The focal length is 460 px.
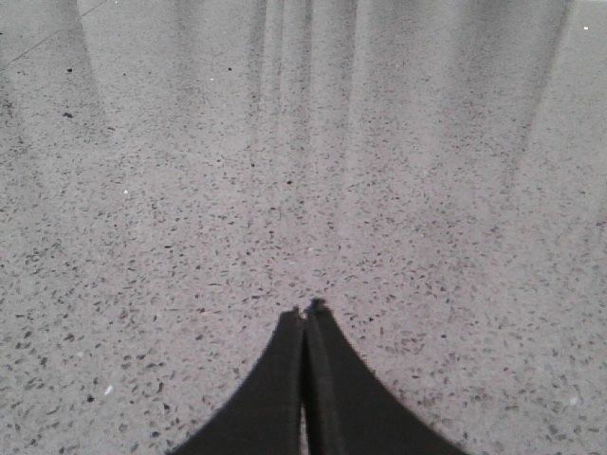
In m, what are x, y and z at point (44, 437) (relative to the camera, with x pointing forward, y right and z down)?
(0.138, -0.078, 0.065)

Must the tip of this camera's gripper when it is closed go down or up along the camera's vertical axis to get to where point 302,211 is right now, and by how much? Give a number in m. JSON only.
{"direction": "up", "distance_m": 0.035}

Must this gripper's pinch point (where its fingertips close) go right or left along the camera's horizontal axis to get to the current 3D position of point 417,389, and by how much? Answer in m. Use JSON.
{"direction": "right", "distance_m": 0.035}

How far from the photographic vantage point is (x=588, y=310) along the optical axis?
18.0 centimetres

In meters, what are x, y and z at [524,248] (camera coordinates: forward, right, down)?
(0.209, 0.097, 0.014)

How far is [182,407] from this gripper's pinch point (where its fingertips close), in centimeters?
5.6

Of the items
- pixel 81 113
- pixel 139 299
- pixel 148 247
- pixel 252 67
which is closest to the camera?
pixel 139 299

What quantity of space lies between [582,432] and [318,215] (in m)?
0.133

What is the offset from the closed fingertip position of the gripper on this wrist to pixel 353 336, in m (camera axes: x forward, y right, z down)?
(0.052, 0.016, 0.011)

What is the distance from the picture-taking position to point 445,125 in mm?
306

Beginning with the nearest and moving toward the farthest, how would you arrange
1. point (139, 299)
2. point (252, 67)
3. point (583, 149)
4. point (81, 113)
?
point (139, 299), point (583, 149), point (81, 113), point (252, 67)

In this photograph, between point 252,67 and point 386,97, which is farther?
point 252,67

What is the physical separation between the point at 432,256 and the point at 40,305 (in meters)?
0.159

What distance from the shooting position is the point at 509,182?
0.829 feet

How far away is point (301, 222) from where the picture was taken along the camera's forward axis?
222mm

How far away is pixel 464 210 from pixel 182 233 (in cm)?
13.7

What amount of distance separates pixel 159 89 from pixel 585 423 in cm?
32.5

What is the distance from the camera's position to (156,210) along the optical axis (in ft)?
0.749

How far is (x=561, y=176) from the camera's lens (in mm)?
258

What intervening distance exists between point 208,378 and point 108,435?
0.032 metres

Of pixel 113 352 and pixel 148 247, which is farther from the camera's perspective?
pixel 148 247

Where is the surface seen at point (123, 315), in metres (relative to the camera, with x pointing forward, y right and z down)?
(0.175, -0.069, 0.037)

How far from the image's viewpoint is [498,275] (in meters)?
0.195

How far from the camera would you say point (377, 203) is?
236 millimetres

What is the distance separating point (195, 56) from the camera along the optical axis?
408 mm

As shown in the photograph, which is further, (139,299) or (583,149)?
(583,149)

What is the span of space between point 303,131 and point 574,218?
0.523 feet
